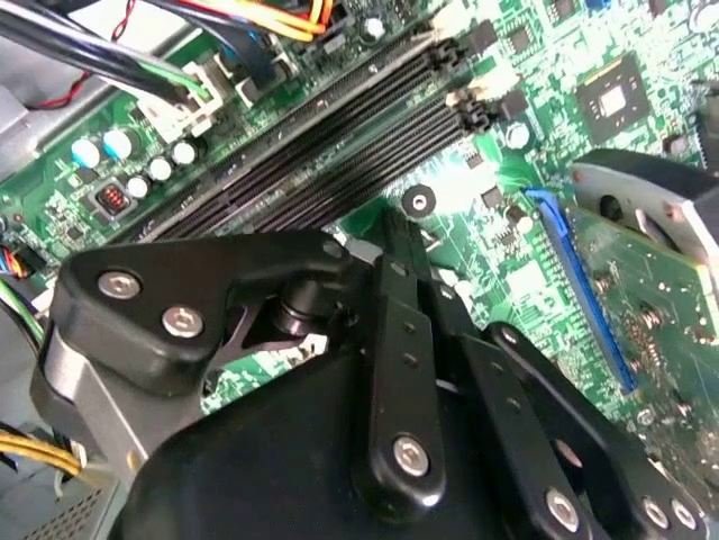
Depth-wise, the point at column 551, row 306 exceeds the point at column 338, row 333 by 2.7 inches.
The camera sees the point at column 385, row 210 at a depth of 6.0 inches.
The real-world distance between the point at column 385, row 210 and the point at column 551, row 306 is approximately 3.2 inches.
